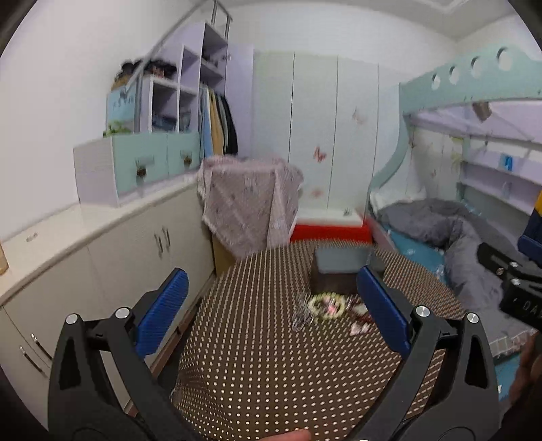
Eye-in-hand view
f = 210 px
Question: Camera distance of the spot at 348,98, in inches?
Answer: That's 61.1 inches.

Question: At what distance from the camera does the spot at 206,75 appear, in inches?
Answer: 54.9 inches.

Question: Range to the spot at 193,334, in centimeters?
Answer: The camera is 27.8 centimeters from the spot at 193,334.

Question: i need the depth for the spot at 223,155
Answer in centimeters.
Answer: The depth is 145.2 centimeters.

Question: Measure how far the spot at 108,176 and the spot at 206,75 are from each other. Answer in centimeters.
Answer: About 122.5 centimeters.

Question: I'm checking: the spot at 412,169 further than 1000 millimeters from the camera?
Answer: yes

